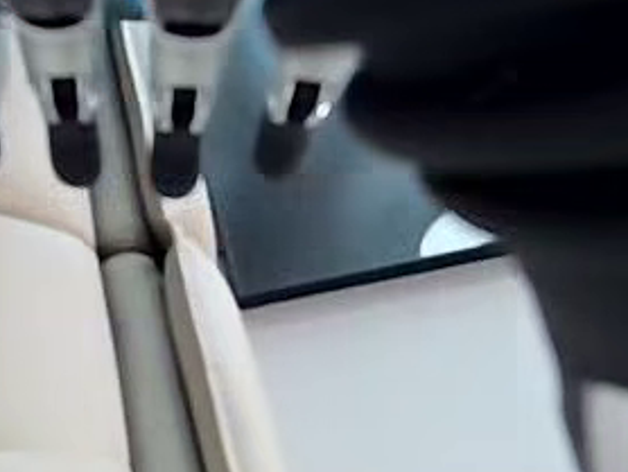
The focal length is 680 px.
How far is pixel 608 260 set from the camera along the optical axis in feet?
0.351

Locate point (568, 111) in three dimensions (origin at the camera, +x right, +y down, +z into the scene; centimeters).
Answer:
(2.4, -1.2, 7.5)

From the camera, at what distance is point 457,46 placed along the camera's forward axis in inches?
2.81

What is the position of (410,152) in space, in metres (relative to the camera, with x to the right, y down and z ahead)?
(0.010, -0.009, 0.081)

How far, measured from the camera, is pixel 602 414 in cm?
13.0

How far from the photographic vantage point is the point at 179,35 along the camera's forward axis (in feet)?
0.519

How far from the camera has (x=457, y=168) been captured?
0.260ft

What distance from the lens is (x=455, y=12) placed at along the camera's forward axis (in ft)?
0.222

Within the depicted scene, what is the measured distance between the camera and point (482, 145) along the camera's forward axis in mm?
76

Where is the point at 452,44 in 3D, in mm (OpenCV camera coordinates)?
(12, -18, 71)

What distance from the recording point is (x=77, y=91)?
0.140 meters

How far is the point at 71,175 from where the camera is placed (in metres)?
0.166
